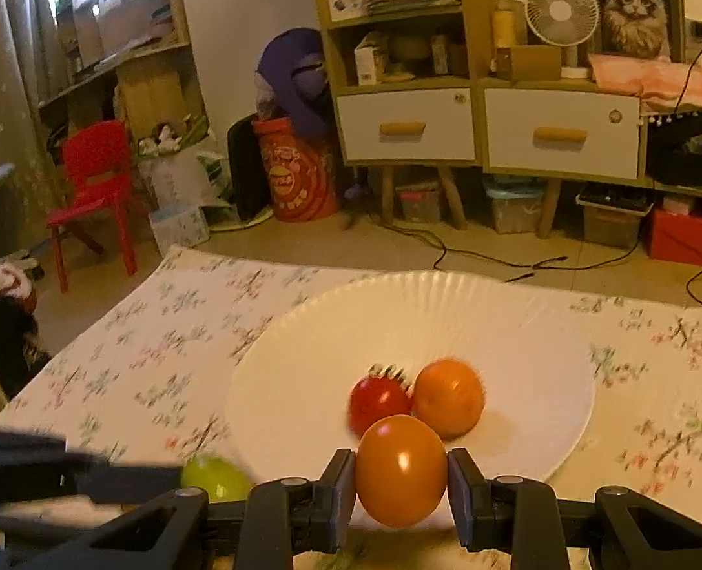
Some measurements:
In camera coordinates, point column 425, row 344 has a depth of 32 centimetres.
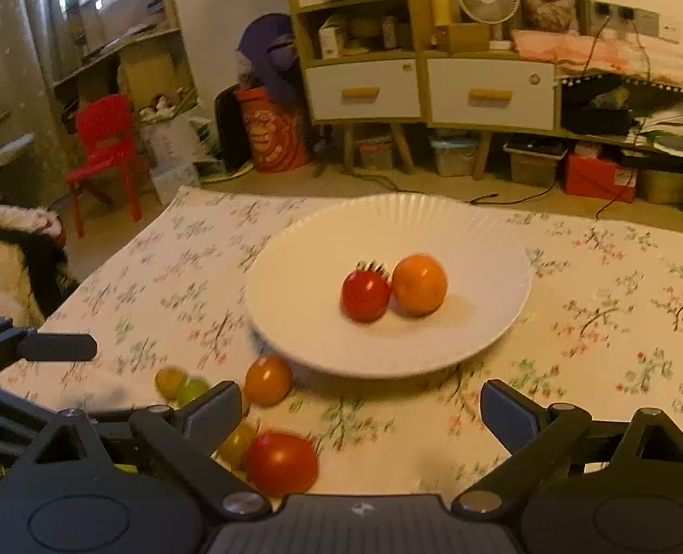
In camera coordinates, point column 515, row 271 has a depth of 27 centimetres.
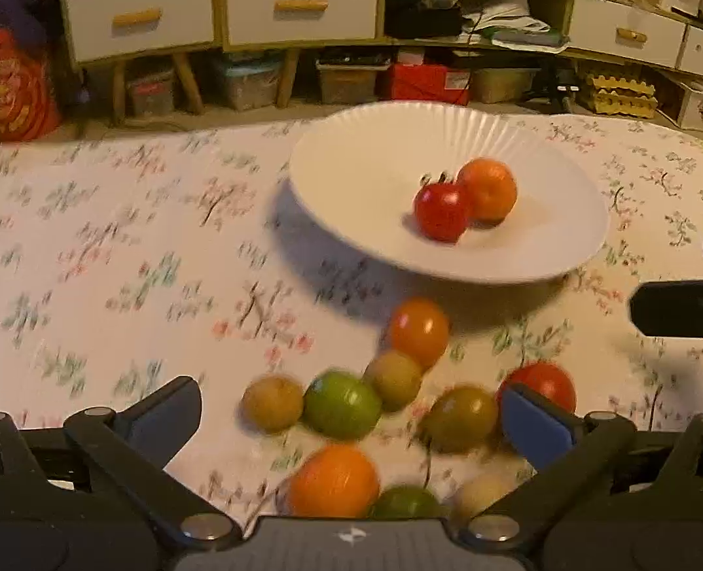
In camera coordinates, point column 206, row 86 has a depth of 117 centimetres.
